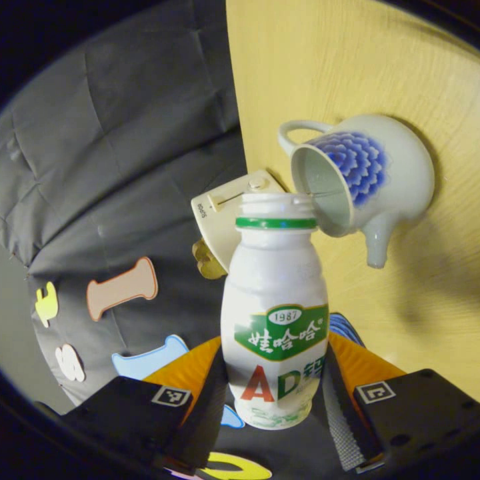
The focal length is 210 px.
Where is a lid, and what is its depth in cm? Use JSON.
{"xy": [270, 211], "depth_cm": 8.2}
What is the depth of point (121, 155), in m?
0.343
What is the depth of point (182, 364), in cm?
8.7
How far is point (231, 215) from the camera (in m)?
0.265
